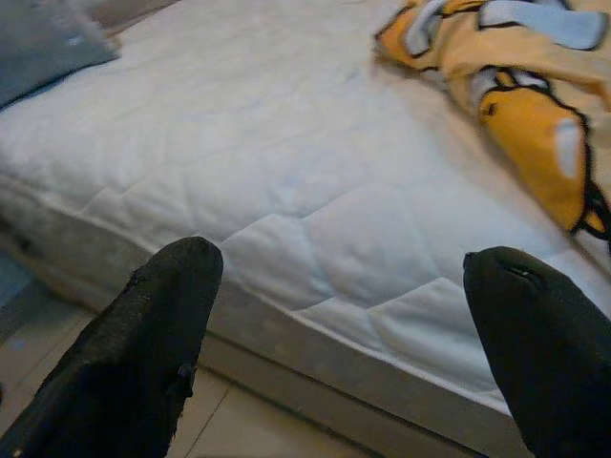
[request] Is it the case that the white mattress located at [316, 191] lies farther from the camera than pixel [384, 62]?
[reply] no
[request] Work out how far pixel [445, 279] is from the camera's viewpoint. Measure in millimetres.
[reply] approx. 334 millimetres
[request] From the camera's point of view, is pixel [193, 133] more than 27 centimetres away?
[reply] yes
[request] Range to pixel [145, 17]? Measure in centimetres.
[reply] approx. 107.2 centimetres
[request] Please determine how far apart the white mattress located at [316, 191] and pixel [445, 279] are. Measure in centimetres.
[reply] approx. 15.7 centimetres
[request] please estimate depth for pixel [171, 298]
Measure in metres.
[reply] approx. 0.073 metres
